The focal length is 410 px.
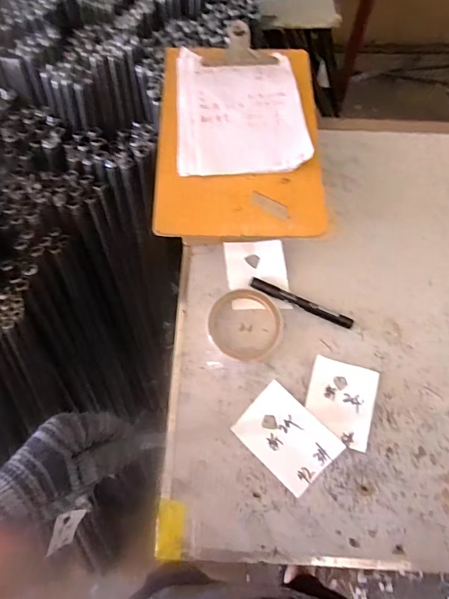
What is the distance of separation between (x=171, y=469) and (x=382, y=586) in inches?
39.23

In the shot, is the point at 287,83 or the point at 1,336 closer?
the point at 287,83

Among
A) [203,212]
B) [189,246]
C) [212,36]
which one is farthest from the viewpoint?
[212,36]

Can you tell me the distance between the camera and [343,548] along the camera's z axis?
445 mm

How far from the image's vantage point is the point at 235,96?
50.6cm

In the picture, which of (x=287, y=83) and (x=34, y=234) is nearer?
(x=287, y=83)

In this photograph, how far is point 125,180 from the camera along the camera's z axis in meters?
0.697

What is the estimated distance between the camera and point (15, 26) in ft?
2.202

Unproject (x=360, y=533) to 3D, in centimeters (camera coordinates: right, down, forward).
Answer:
(14.6, 25.0, 44.9)

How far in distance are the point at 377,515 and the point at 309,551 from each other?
8.4 cm

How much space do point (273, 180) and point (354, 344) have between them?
0.757ft

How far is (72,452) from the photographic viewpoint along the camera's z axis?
34.6 cm

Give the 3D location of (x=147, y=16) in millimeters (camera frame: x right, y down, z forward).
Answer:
(-131, -481, 673)

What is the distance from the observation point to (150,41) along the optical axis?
27.20 inches

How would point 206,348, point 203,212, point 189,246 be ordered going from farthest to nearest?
point 189,246, point 206,348, point 203,212

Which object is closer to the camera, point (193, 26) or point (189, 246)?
point (189, 246)

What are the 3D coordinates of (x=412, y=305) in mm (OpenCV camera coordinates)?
(248, 8, 540)

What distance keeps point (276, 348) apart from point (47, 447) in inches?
11.04

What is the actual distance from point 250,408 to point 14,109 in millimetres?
658

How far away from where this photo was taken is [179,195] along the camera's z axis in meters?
0.460

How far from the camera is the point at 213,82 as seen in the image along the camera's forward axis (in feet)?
1.671

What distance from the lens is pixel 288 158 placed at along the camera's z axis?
1.545ft

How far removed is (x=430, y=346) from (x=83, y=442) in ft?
1.380
